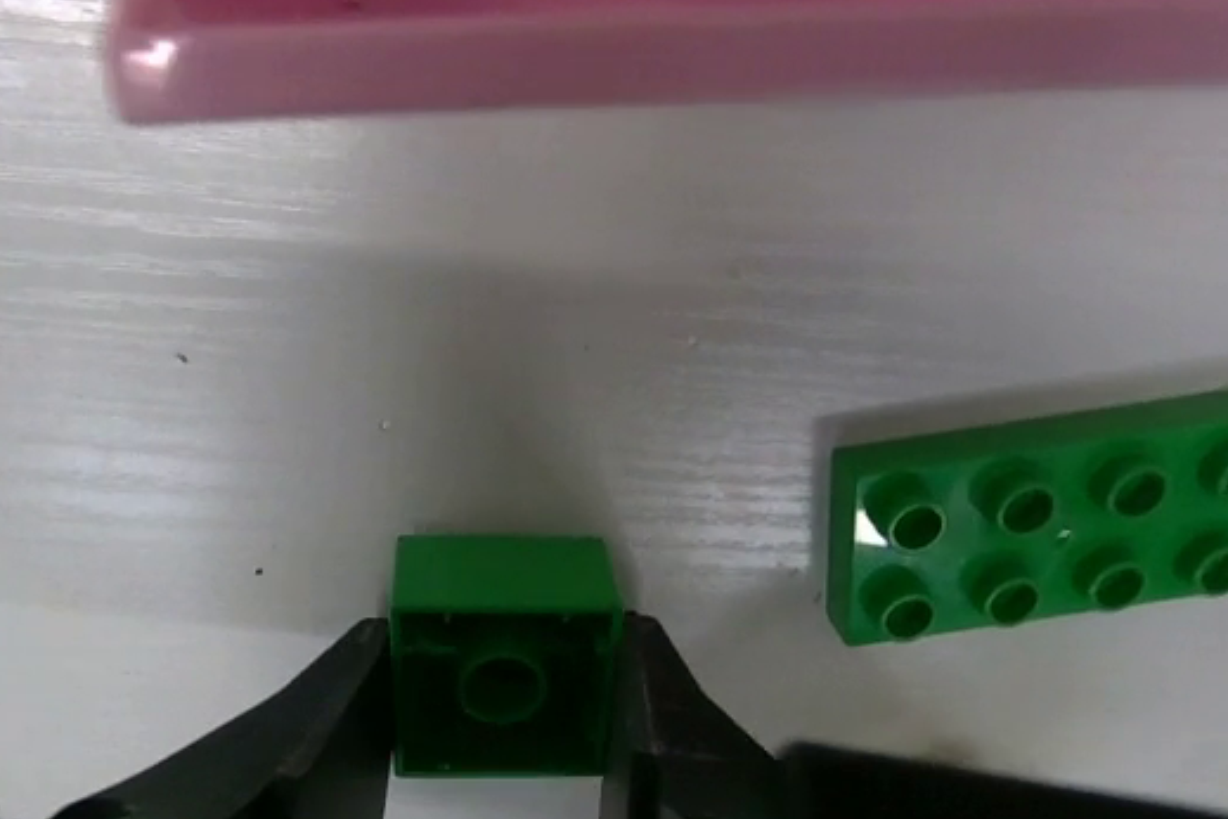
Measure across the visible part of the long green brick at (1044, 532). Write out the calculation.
Real size ≈ 3.2 cm
Edge pixels: (1027, 417), (1058, 616)
Apparent size = √((1058 − 1027)² + (616 − 417)²) = 201 px
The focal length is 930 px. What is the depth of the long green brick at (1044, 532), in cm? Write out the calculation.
Depth = focal length × real size ÷ apparent size = 930 × 3.2 ÷ 201 = 14.8 cm
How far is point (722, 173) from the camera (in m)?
0.12
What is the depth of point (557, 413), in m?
0.14
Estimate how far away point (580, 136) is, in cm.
11.7
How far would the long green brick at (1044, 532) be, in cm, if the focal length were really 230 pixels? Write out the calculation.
Depth = focal length × real size ÷ apparent size = 230 × 3.2 ÷ 201 = 3.7 cm
